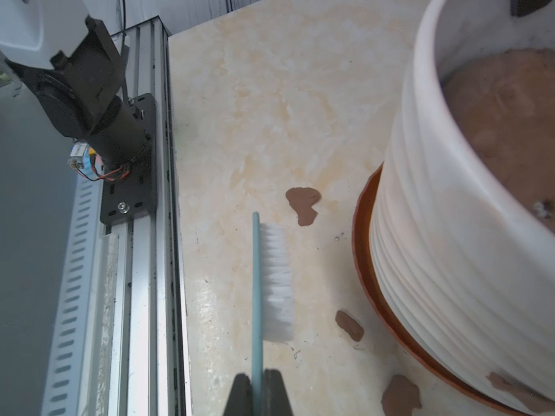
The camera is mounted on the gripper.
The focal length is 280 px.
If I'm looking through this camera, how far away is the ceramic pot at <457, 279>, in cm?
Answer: The ceramic pot at <457, 279> sits about 11.4 centimeters away.
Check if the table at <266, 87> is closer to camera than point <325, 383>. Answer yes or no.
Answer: No
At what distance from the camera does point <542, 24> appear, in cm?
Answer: Estimated at 16.1 centimeters.
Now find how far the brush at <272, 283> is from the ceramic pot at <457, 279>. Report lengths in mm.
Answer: Close to 72 millimeters.
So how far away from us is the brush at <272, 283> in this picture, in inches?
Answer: About 4.4 inches.
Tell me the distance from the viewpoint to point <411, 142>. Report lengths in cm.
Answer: I'd estimate 11.2 centimeters.
